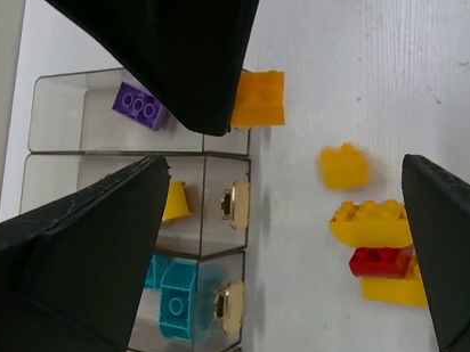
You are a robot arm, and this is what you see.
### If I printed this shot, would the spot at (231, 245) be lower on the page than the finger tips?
yes

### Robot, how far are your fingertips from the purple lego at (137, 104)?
0.329 m

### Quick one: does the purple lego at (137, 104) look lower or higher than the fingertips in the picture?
higher

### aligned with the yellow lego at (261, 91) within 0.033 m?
yes

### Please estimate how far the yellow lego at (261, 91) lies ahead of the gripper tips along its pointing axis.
0.016 m

